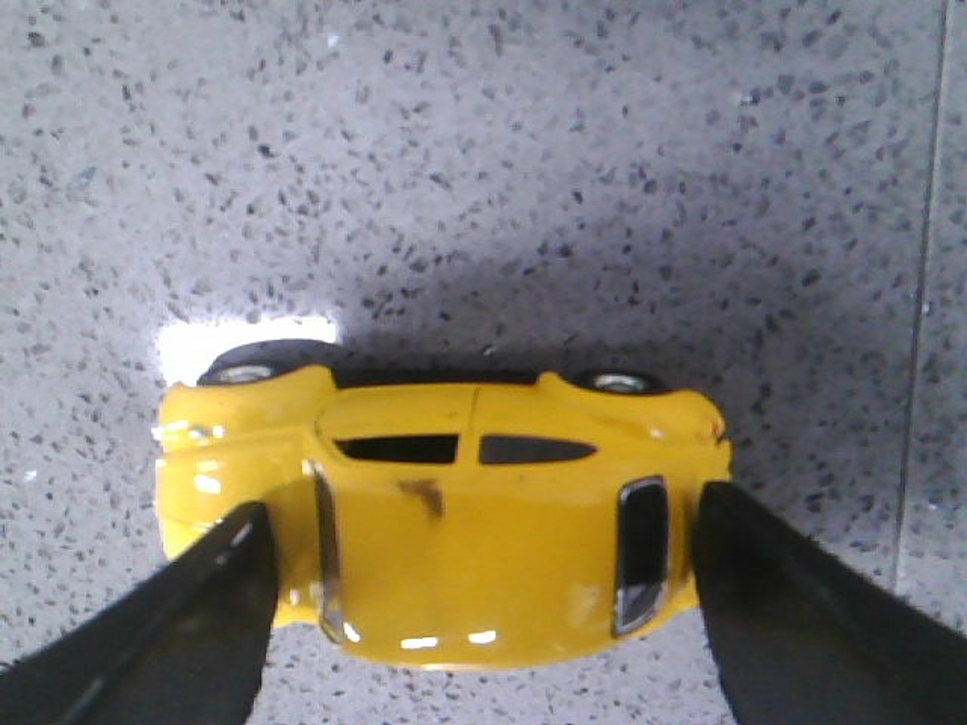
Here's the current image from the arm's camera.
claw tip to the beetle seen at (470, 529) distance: 0.9 centimeters
